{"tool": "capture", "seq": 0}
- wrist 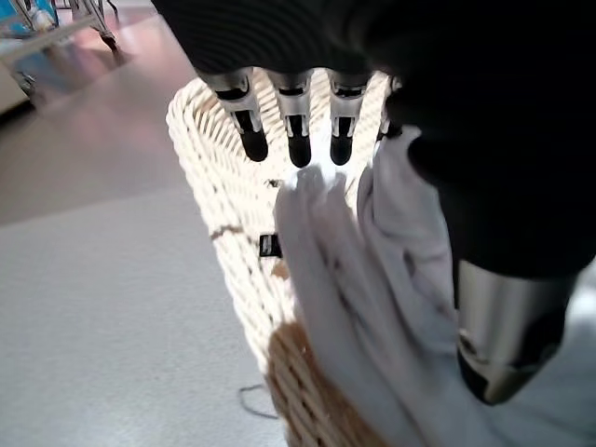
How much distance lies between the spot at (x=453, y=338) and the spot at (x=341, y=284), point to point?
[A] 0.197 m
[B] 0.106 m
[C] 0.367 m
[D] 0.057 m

[D] 0.057 m

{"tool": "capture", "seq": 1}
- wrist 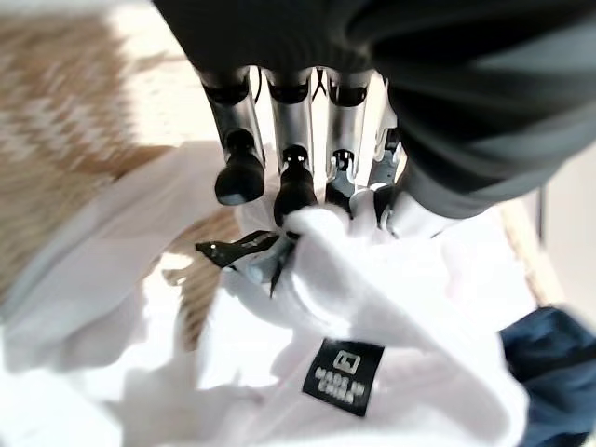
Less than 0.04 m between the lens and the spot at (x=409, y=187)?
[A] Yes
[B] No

[B] No

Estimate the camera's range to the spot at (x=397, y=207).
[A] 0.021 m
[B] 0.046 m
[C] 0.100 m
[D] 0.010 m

[C] 0.100 m

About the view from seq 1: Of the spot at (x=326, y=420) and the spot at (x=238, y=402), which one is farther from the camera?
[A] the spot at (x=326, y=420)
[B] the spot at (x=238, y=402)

[B] the spot at (x=238, y=402)

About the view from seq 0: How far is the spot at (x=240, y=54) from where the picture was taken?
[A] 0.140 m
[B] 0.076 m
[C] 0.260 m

[B] 0.076 m

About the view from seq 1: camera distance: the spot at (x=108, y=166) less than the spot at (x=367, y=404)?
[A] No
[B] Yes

[A] No

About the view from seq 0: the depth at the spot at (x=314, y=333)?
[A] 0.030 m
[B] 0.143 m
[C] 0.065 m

[B] 0.143 m

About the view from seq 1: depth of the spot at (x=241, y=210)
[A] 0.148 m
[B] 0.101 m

[A] 0.148 m

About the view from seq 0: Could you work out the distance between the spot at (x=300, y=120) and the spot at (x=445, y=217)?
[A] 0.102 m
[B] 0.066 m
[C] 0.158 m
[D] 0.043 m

[A] 0.102 m

